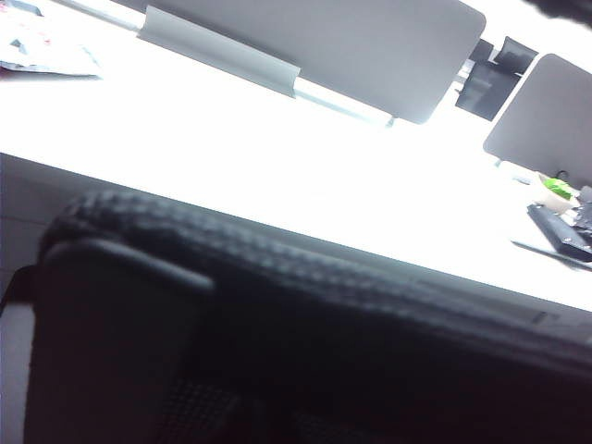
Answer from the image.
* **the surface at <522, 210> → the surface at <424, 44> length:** 493 millimetres
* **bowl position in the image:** <555, 190>
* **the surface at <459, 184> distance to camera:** 1039 millimetres
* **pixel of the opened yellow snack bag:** not in the image
